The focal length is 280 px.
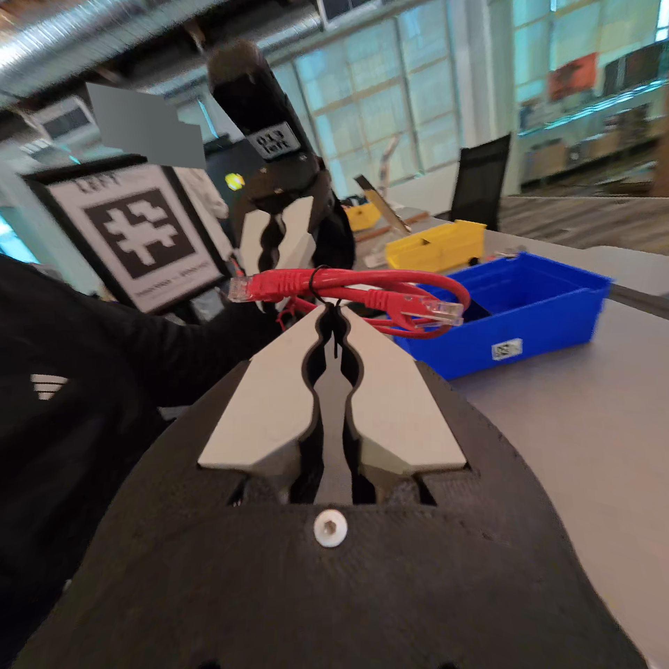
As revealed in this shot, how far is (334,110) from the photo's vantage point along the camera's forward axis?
4.37 m

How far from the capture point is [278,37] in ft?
11.15

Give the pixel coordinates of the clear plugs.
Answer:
[439, 311]

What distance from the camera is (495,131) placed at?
4287 mm

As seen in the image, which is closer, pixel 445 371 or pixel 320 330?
pixel 320 330

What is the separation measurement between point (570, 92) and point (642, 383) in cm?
573.5

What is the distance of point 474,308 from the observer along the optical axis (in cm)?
51.2

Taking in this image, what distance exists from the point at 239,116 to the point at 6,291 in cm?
31.1

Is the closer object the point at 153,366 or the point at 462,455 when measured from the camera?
the point at 462,455

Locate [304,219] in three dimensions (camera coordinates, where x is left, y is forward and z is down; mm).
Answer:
(24, 224, -92)

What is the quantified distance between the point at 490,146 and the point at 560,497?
168.4cm

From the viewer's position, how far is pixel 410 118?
444.2 centimetres

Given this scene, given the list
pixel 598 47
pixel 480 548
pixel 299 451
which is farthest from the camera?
pixel 598 47

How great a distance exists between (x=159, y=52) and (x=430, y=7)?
3.70m

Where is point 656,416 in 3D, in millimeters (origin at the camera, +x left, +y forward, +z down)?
(-357, 311, 91)

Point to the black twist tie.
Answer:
[335,322]

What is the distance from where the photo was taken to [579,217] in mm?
2781

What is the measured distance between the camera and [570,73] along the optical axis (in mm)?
3834

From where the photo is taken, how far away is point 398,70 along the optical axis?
13.715 ft
